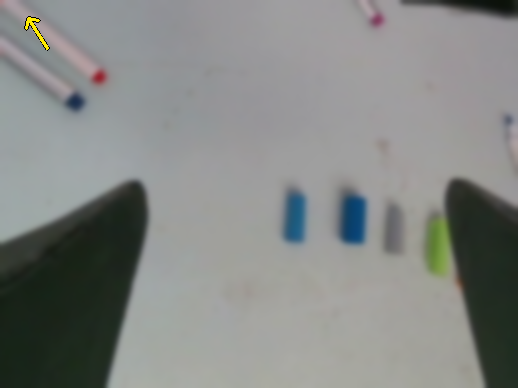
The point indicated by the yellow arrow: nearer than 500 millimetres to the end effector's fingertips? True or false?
True
